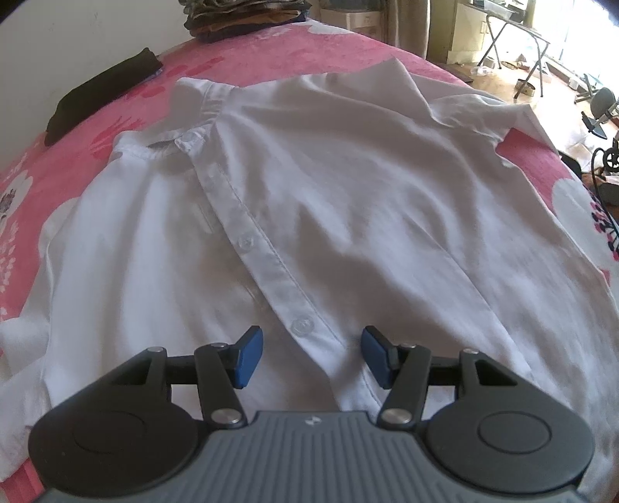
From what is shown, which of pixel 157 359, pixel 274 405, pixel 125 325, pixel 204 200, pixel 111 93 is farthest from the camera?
pixel 111 93

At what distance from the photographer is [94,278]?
194 mm

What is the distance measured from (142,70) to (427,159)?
61.9 cm

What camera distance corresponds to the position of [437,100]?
0.787 feet

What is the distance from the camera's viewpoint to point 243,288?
0.602ft

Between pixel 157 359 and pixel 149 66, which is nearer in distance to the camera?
pixel 157 359

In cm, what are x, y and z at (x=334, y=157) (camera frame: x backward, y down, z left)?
(-23.2, -8.9, -1.8)

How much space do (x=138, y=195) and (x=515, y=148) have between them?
38.7 centimetres

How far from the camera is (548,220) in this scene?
0.173 m

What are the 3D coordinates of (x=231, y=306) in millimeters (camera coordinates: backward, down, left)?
(-178, 28, 52)

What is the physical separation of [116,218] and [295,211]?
17.3cm

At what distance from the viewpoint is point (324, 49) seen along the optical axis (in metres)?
0.378

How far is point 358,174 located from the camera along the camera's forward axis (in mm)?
220

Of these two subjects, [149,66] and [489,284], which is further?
[149,66]

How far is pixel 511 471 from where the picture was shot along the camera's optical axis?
1.38 inches

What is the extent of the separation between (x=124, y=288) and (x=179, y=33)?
1.556 meters

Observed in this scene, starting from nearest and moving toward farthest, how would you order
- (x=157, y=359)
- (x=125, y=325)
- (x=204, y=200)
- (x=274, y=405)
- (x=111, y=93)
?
(x=157, y=359) → (x=274, y=405) → (x=125, y=325) → (x=204, y=200) → (x=111, y=93)

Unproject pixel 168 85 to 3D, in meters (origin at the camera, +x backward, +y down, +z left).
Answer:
(-0.382, -0.307, 0.249)

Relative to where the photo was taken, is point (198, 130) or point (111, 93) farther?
point (111, 93)

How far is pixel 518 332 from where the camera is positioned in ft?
0.469

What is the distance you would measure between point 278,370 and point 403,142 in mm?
208

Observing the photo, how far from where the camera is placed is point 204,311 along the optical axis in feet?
0.583

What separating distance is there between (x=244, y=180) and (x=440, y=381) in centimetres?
20.5
